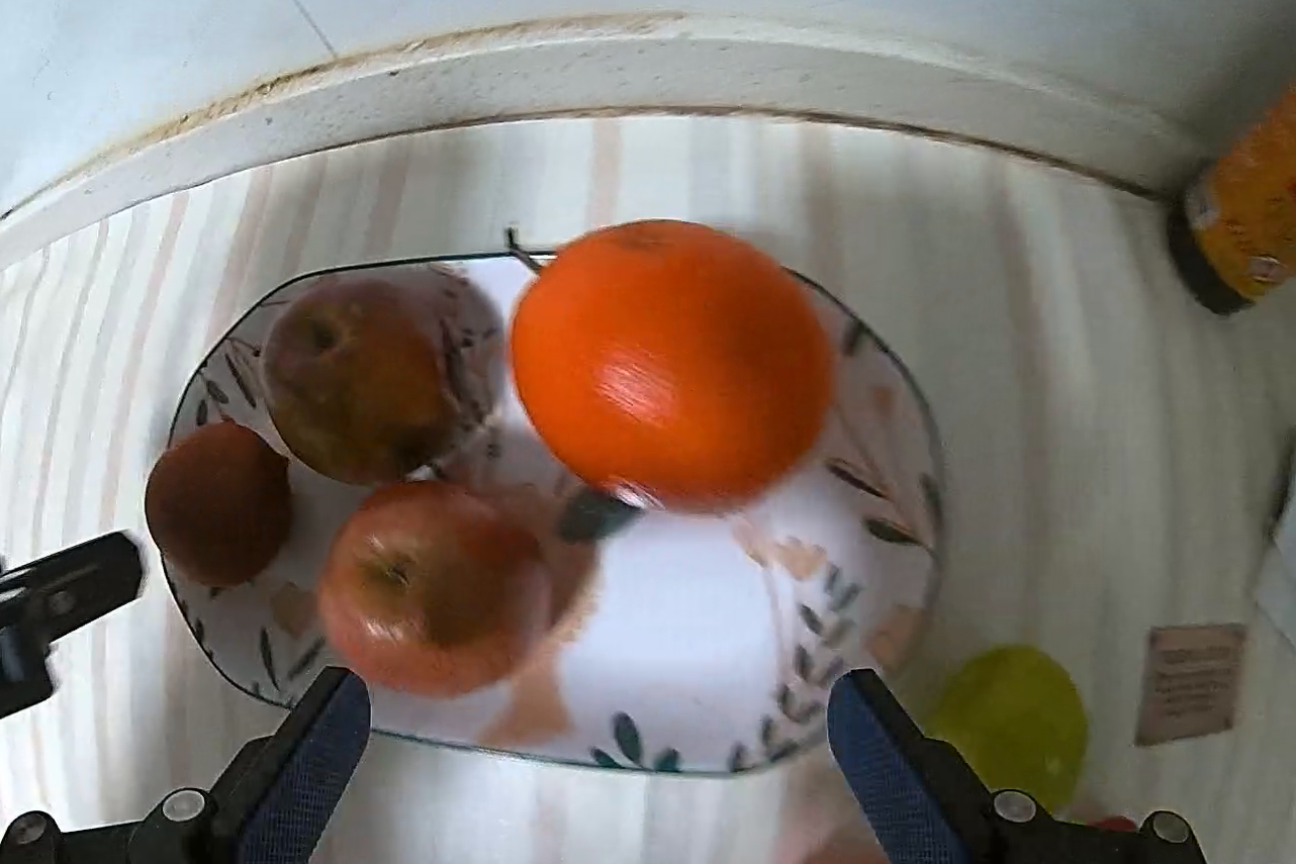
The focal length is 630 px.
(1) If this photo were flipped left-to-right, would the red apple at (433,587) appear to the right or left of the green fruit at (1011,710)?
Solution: right
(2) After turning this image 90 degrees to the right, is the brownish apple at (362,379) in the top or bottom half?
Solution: top
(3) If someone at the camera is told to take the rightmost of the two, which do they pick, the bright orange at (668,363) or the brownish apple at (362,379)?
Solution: the bright orange
